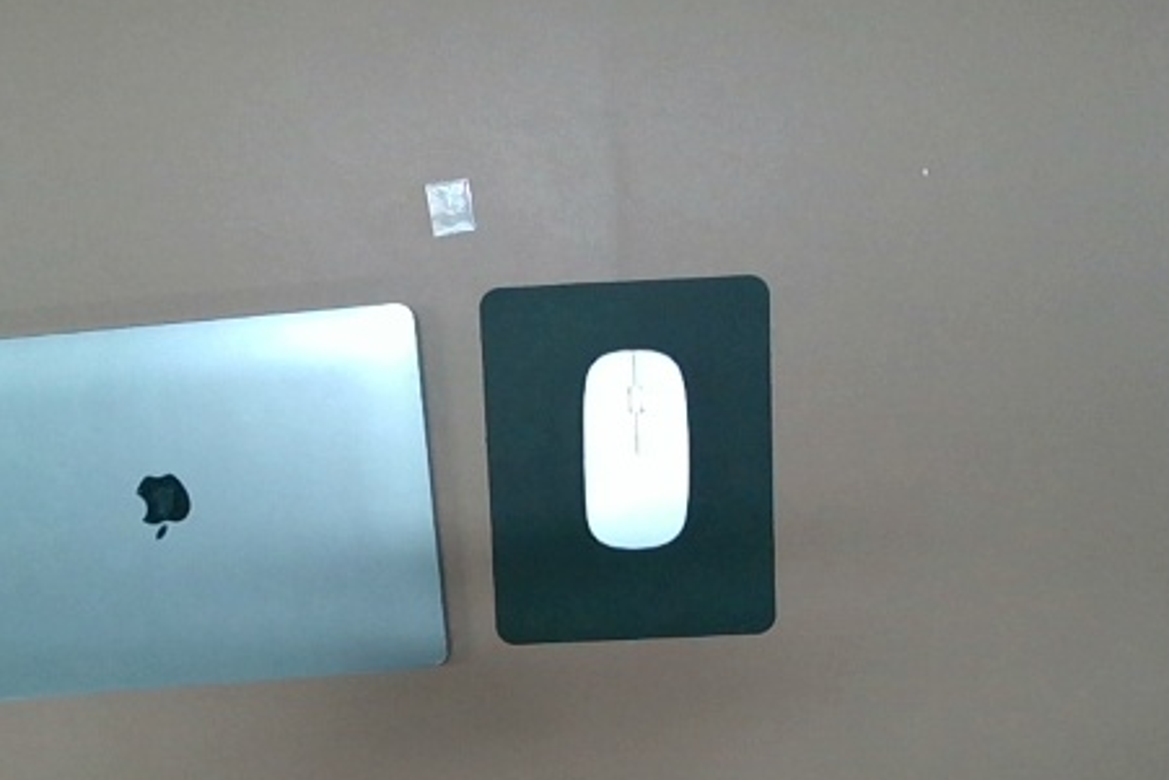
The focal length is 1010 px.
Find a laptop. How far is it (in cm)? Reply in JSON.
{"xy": [162, 504], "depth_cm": 57.5}
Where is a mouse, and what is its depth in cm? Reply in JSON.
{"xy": [633, 387], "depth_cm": 57.0}
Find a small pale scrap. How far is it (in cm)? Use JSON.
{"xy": [449, 195], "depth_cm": 56.2}
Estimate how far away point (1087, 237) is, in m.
0.56
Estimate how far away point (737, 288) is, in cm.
56.3
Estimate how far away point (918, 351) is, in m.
0.57
